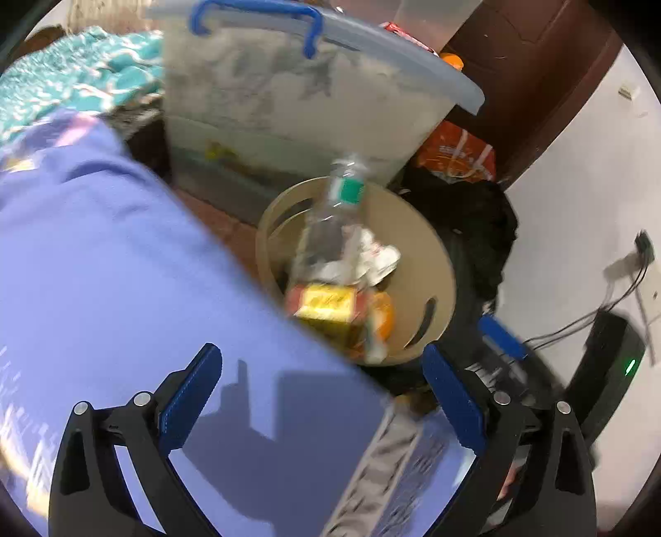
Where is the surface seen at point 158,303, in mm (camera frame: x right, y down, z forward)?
(-105, 16, 137)

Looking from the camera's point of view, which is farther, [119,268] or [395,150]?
[395,150]

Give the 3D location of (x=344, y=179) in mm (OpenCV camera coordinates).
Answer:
(21, -101, 248)

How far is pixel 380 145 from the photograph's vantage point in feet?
0.835

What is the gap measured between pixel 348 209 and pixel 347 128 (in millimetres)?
94

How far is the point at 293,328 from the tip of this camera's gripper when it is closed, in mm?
34

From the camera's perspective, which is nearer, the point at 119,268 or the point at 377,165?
the point at 119,268

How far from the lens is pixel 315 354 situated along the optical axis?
0.154m

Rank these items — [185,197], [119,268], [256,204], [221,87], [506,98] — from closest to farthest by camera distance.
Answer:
[119,268] → [221,87] → [256,204] → [185,197] → [506,98]

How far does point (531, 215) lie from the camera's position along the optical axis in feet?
2.044

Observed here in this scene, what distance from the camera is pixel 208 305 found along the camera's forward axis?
0.147 m

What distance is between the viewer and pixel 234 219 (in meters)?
0.463

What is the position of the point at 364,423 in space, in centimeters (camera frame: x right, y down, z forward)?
(2.6, 9.3, 14.2)

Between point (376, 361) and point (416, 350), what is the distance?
0.149 ft

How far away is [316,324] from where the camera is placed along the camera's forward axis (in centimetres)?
18.2

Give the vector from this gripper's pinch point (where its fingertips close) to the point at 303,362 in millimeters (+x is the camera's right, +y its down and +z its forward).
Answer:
(-12, 17, 19)

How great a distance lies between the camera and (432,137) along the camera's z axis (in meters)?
0.768

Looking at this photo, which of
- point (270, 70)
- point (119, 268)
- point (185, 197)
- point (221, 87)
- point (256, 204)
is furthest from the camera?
point (185, 197)

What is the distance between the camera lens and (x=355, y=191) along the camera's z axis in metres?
0.252

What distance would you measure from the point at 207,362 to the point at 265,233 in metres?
0.143

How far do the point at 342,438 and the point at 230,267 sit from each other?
13.5 centimetres

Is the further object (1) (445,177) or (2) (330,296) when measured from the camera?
(1) (445,177)

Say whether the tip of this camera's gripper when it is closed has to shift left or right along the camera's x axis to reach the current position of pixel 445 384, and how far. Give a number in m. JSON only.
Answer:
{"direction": "right", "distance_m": 0.048}

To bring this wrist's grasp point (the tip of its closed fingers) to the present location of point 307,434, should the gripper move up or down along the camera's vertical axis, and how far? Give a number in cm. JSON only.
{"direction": "down", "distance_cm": 5.8}

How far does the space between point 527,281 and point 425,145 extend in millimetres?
591

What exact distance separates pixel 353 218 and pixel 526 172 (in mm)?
925

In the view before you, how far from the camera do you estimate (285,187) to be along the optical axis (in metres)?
0.344
